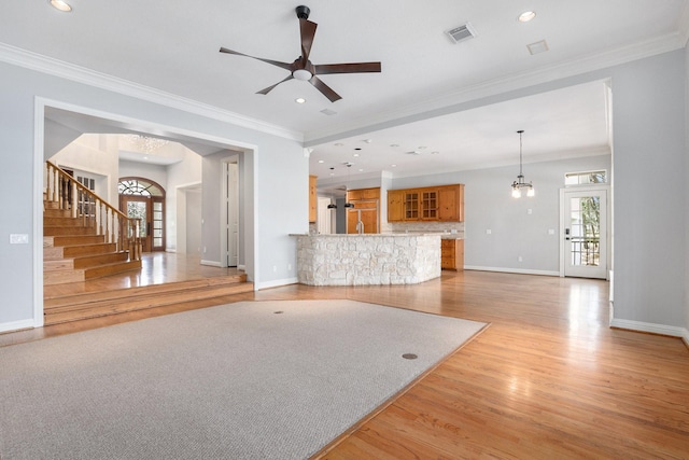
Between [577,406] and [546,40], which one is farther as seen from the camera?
[546,40]

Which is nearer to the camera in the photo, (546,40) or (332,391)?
(332,391)

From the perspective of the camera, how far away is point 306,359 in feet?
9.57

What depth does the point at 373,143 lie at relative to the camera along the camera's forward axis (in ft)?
22.5

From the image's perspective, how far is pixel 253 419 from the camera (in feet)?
6.52

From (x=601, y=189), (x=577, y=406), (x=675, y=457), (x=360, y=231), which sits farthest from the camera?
(x=360, y=231)

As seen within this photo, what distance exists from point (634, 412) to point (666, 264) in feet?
6.91

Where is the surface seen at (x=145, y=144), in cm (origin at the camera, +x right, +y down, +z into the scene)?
(-643, -275, 1116)

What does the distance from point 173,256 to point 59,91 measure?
7.25 m

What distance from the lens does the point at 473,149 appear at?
739cm

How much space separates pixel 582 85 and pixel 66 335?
20.5 feet

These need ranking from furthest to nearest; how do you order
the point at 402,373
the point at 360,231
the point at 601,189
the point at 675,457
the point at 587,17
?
the point at 360,231
the point at 601,189
the point at 587,17
the point at 402,373
the point at 675,457

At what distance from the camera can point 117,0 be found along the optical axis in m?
2.90

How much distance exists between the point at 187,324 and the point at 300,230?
3.34 metres

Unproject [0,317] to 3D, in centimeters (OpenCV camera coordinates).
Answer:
(-363, 92, 364)

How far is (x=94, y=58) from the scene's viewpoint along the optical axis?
3854 mm

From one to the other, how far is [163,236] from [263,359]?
40.0 ft

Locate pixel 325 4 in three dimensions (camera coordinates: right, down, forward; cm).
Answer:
(-16, -192, 294)

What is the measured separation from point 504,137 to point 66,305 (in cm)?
720

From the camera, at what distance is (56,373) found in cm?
262

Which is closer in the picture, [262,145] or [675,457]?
[675,457]

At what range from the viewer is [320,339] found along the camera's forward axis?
3.43 m

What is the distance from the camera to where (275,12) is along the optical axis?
3053 mm
